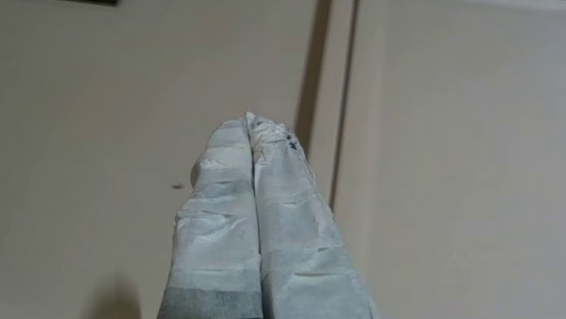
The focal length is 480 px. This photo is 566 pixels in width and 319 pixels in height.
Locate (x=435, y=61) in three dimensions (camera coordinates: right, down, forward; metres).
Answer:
(0.107, -0.071, 0.363)

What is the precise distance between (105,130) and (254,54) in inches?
4.73

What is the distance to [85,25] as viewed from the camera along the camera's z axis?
1.151 feet

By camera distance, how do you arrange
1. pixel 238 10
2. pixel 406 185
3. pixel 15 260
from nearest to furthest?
pixel 15 260 < pixel 406 185 < pixel 238 10

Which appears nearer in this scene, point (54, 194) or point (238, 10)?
point (54, 194)

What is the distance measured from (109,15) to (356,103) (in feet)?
0.66

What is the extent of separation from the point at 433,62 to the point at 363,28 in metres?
0.06

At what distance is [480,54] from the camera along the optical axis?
0.37 metres

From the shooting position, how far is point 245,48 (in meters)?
0.35

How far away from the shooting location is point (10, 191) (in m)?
0.27

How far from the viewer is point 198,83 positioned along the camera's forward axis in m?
0.33

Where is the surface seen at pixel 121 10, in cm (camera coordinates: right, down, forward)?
(-12.7, -11.7, 36.2)

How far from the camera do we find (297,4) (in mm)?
379

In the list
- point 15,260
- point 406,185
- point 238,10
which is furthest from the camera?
point 238,10

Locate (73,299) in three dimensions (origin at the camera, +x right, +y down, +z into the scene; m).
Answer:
(-0.113, 0.076, 0.245)

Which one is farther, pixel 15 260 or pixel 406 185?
pixel 406 185

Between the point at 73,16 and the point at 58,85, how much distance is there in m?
0.07

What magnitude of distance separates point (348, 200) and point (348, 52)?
12.1 cm

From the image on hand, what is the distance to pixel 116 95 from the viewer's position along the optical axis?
320 mm

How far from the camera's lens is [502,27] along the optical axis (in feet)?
1.27

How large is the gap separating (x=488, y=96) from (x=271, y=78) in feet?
0.49

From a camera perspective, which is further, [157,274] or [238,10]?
[238,10]

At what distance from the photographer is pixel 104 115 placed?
31.1cm
